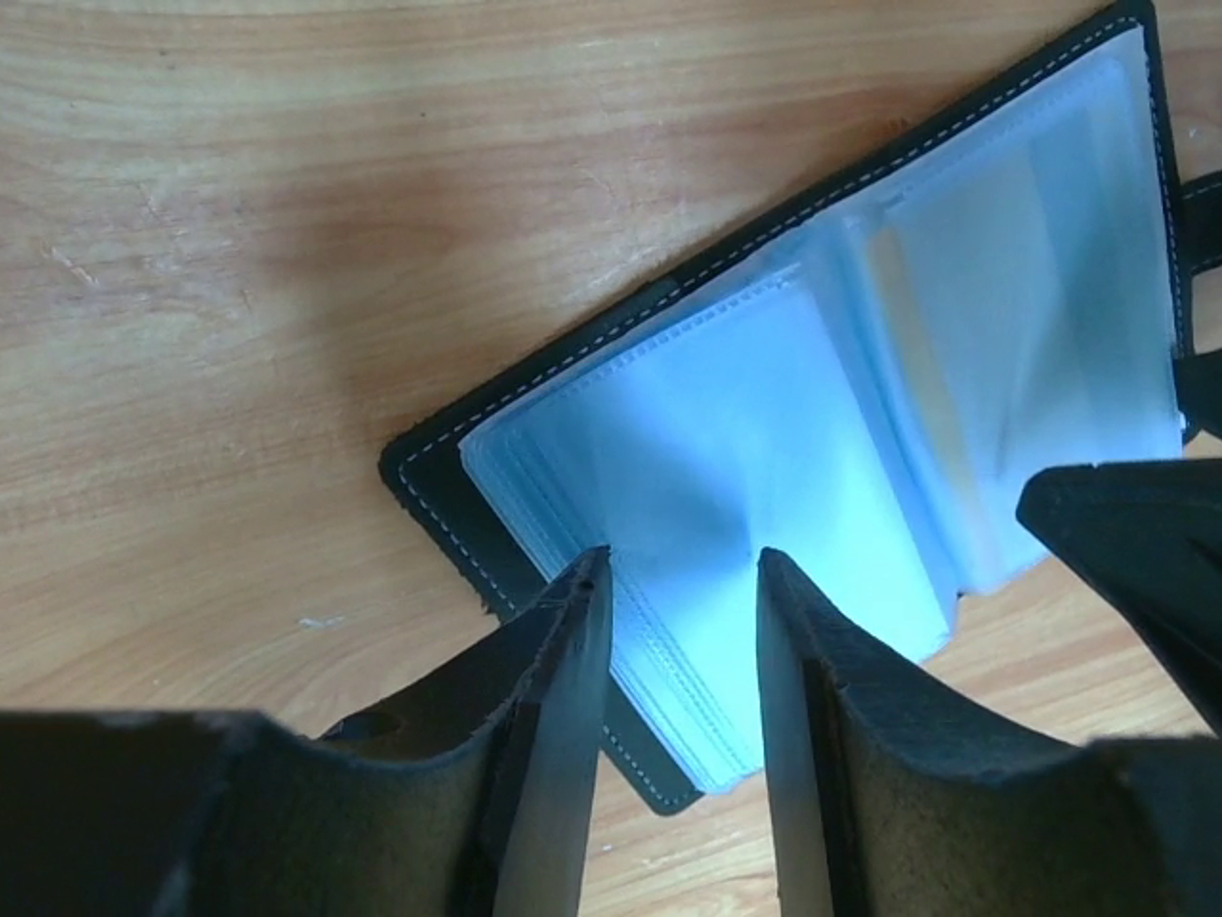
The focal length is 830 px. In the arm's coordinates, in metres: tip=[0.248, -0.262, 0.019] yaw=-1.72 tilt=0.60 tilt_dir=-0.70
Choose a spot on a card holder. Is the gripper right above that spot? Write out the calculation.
Card holder: pixel (913, 344)
Spot straight below the gripper: (673, 552)
Gap right in the picture ≈ 0.047 m
Gap up in the picture ≈ 0.035 m
Picture right, in the arm's axes = (cos(yaw), sin(yaw)) = (cos(-1.72), sin(-1.72)) = (-0.149, -0.989)
Picture up, in the arm's axes = (-sin(yaw), cos(yaw)) = (0.989, -0.149)
Move = gap right · picture right + gap up · picture up = 0.047 · (-0.149, -0.989) + 0.035 · (0.989, -0.149) = (0.028, -0.052) m
New position = tip + move = (0.248, -0.262) + (0.028, -0.052) = (0.276, -0.314) m
Length of the move = √(0.028² + (-0.052)²) = 0.059 m
Lined up (within 0.02 m)? 0.059 ≥ 0.02, so no
